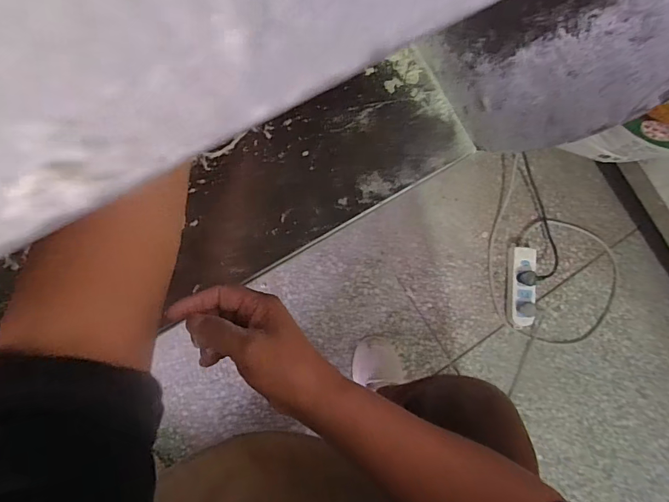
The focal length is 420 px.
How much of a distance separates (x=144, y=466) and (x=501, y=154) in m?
0.886

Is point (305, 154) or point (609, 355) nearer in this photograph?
point (305, 154)

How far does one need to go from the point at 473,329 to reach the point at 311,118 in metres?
0.633

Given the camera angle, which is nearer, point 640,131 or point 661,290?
point 640,131

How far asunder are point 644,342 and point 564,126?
2.821 feet

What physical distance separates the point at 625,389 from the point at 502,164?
57.5 centimetres

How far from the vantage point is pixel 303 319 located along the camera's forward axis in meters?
0.865

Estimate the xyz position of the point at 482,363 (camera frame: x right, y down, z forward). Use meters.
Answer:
(0.321, 0.242, 0.889)

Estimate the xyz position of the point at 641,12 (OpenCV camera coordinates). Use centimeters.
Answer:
(17.1, -13.2, 22.5)

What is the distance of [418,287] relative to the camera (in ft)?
2.924

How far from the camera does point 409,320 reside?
0.879 m

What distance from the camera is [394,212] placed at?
880mm

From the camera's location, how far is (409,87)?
45.2cm

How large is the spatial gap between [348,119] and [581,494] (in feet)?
3.149

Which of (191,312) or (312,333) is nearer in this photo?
(191,312)

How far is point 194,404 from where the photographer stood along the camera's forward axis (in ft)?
2.756

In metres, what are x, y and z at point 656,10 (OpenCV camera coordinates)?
(0.173, -0.129, 0.218)

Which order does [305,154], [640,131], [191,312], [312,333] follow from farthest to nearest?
[312,333] > [640,131] > [305,154] > [191,312]

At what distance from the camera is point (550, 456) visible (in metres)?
0.884

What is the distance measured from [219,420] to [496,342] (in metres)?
0.599

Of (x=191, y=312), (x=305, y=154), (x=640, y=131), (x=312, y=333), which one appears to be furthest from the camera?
(x=312, y=333)

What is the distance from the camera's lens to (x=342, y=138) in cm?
44.3

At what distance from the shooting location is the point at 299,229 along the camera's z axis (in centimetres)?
43.1
